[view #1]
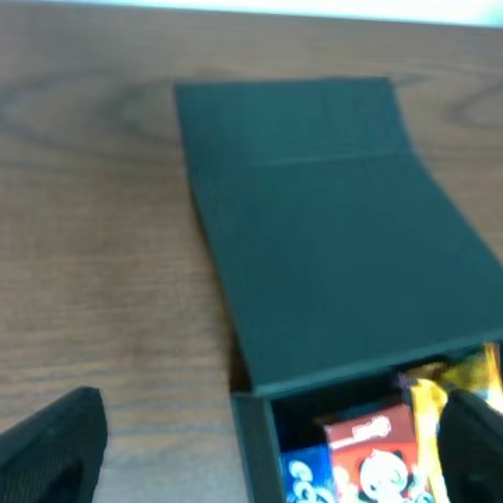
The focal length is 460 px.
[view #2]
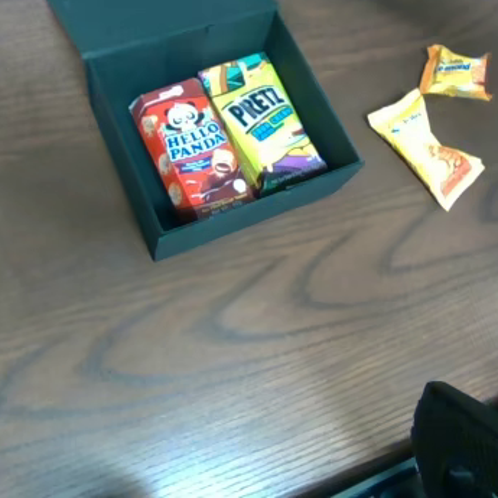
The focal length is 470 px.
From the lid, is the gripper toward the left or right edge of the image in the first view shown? left
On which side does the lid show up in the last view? left
